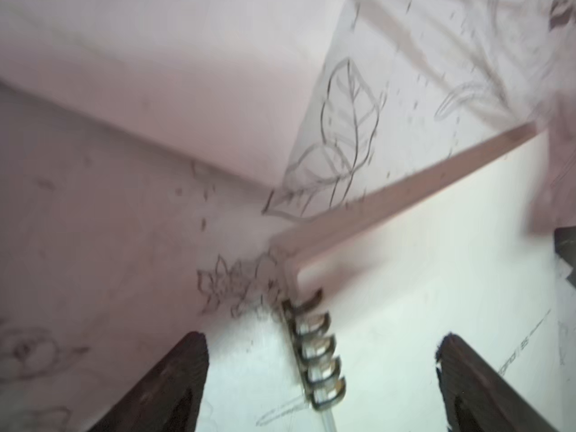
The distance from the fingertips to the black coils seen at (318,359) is 2.9 cm.
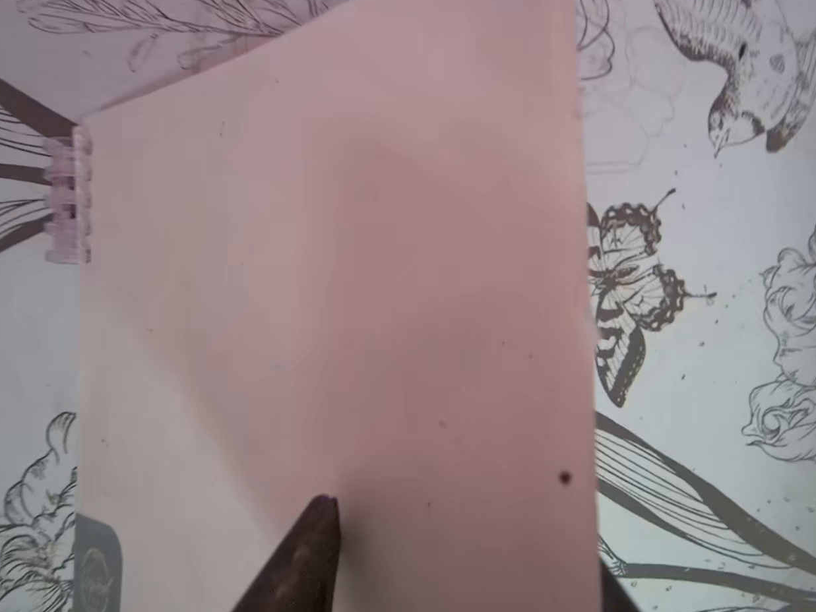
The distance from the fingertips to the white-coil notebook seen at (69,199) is 17.8 cm.
